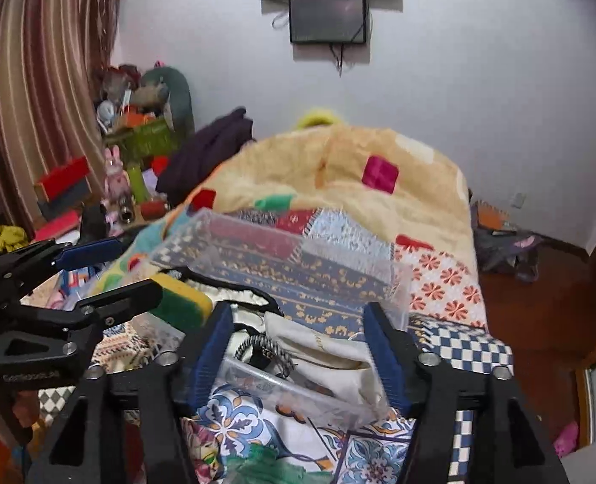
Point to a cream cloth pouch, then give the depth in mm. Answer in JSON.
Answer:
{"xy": [325, 353], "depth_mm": 177}

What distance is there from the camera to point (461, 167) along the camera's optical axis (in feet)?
4.11

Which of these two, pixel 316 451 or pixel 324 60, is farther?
pixel 324 60

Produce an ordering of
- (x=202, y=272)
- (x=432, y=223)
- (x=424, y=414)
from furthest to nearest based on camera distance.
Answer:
(x=432, y=223), (x=202, y=272), (x=424, y=414)

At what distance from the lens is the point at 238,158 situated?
0.77 metres

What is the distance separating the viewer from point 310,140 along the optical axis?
0.69m

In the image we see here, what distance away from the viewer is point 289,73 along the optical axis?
4.168 feet

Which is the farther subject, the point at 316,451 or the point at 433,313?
the point at 433,313

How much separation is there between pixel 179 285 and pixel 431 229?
52.2 cm

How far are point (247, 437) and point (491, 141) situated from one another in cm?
160.9

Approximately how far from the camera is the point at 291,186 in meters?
0.66

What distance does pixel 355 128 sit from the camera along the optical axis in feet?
2.27

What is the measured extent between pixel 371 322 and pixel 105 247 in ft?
0.65

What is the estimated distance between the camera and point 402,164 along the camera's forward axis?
2.024 ft

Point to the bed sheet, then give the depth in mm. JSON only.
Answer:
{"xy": [372, 464], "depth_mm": 160}

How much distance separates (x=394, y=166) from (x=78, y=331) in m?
0.68

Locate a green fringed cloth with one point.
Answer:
(274, 472)

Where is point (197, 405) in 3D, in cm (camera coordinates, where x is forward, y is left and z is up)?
(6.5, 3.0, -5.0)

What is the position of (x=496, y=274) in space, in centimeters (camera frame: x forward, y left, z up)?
(107.7, -103.3, -16.8)

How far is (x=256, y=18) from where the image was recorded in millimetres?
1086
